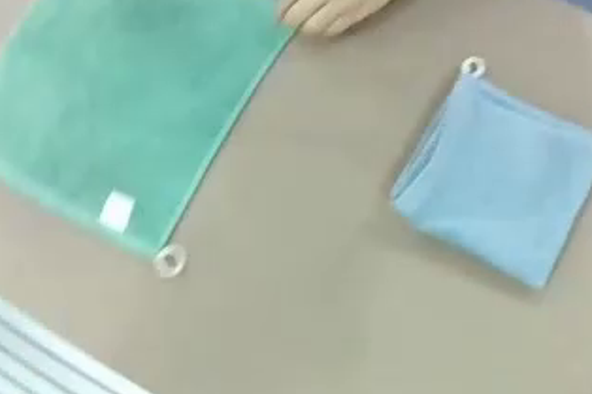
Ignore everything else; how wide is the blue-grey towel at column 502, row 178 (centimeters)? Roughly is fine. 17 centimeters
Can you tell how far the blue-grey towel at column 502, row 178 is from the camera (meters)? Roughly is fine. 0.66 meters
